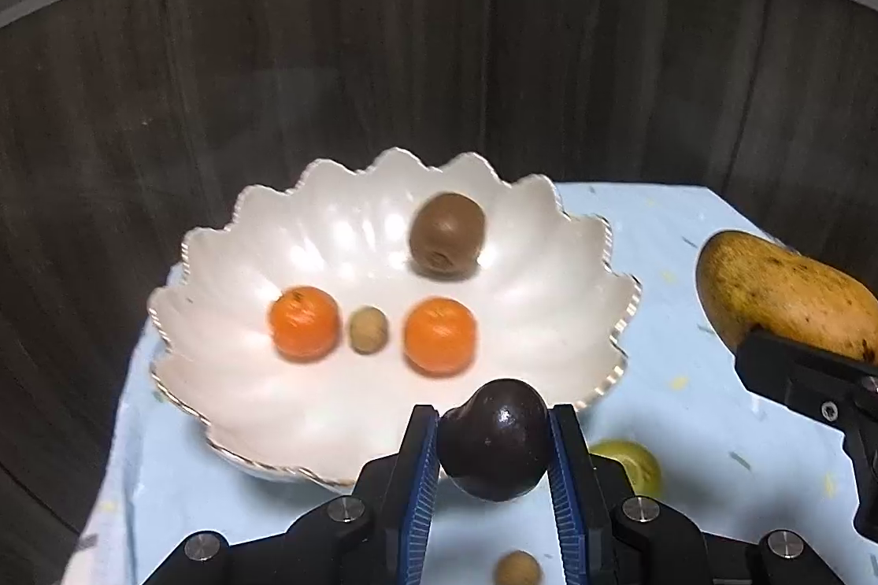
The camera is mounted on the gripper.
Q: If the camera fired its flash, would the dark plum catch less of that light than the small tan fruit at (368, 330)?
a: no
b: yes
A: a
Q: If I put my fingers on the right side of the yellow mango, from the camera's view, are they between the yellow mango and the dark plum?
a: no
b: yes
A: a
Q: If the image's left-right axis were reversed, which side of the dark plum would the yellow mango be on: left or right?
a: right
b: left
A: b
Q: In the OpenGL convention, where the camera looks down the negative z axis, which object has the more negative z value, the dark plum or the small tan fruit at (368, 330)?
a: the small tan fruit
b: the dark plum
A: a
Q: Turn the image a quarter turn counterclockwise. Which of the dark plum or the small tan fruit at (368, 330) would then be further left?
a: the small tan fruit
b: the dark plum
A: a
